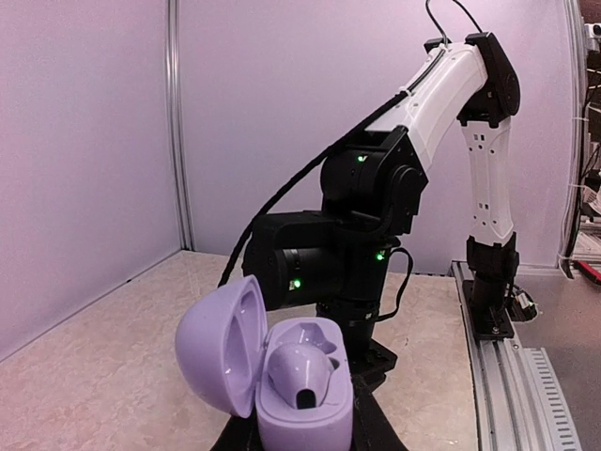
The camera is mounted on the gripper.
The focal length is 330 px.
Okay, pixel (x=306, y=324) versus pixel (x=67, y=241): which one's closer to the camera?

pixel (x=306, y=324)

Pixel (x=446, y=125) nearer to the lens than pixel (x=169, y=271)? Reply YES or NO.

YES.

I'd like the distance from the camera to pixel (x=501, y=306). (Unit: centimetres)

50.0

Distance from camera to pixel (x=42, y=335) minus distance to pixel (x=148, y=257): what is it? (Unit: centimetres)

-35.5

